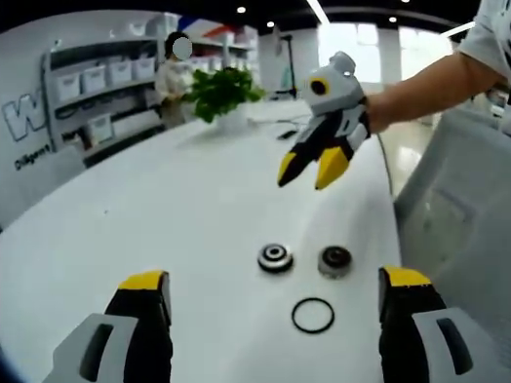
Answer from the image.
**Question:** How much distance separates the camera from the small metal wheel at (276, 259)? Measure in cm. Answer in JSON.
**Answer:** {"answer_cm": 23.3}

**Question:** Where along the depth axis is the plant, counting from the camera? Measure in cm. Answer in JSON.
**Answer:** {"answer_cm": 77.8}

**Question:** Estimate the distance that separates the small metal wheel at (276, 259) and the plant at (217, 93). Measure in cm. Answer in JSON.
**Answer:** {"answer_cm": 73.1}

**Question:** 2.7 cm wide hole, the small metal wheel at (276, 259) pass or not
Answer in JSON.
**Answer:** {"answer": false}

